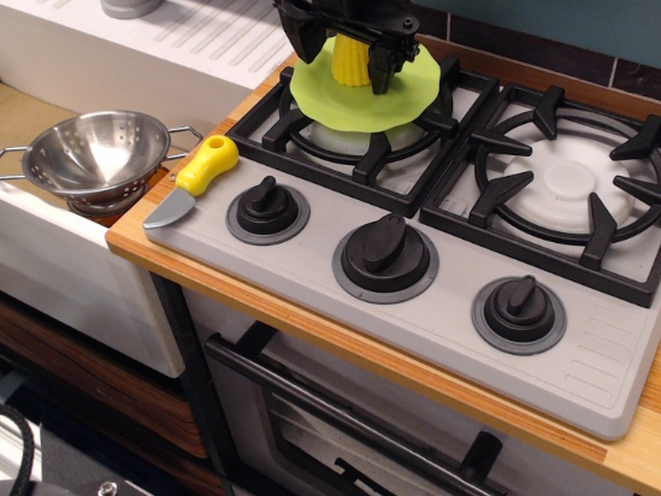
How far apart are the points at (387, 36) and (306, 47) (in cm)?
8.1
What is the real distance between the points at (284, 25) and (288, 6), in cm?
1.5
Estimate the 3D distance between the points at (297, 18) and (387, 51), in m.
0.066
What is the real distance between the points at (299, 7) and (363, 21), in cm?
5.3
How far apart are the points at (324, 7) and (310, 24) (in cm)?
5.8
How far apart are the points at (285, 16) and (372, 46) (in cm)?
6.3
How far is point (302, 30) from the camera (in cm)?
50.5
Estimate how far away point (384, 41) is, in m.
0.470
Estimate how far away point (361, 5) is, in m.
0.464
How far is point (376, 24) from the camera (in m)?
0.458
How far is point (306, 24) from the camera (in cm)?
50.7
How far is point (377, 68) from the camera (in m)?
0.488
